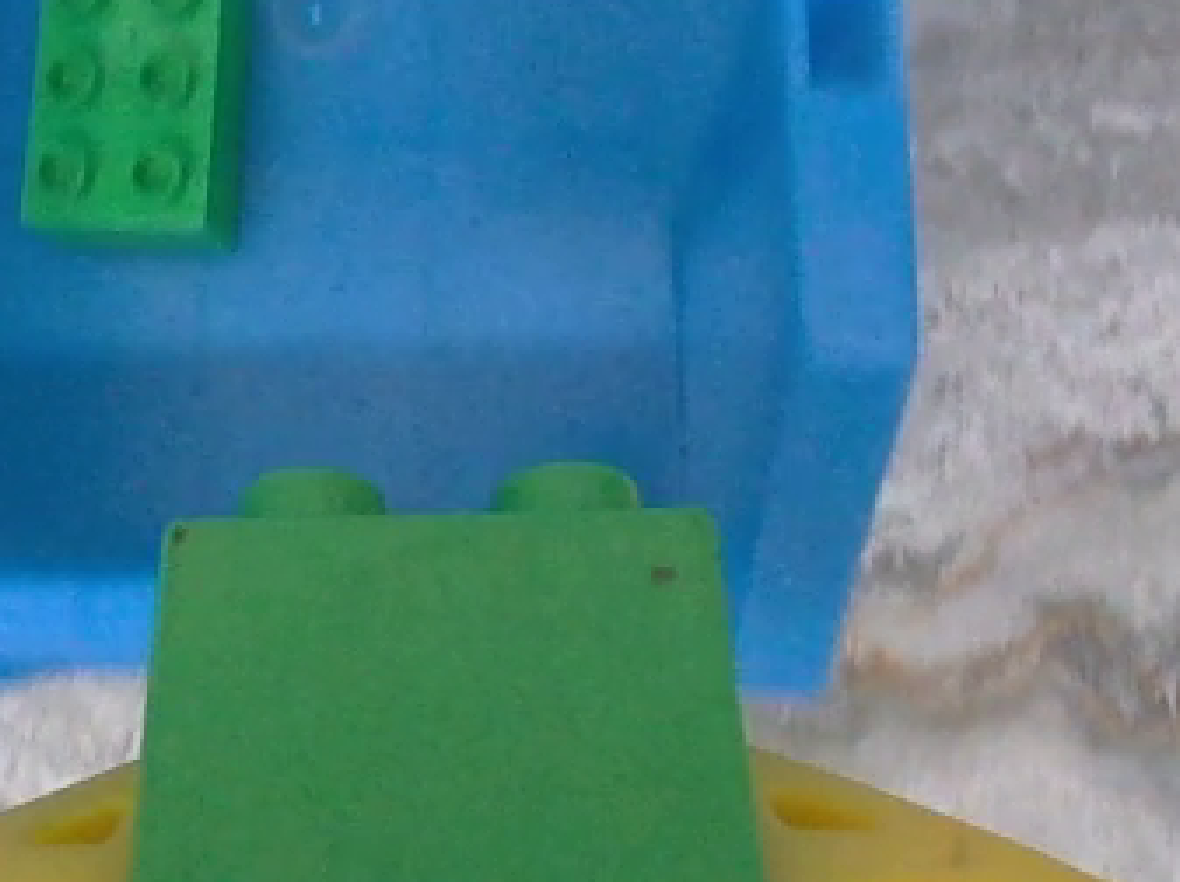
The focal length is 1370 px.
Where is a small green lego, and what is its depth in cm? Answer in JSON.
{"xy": [141, 29], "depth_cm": 22.9}
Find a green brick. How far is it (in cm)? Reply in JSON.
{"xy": [446, 852], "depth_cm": 7.0}
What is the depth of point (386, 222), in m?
0.24
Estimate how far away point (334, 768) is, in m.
0.07
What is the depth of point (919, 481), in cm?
22.5
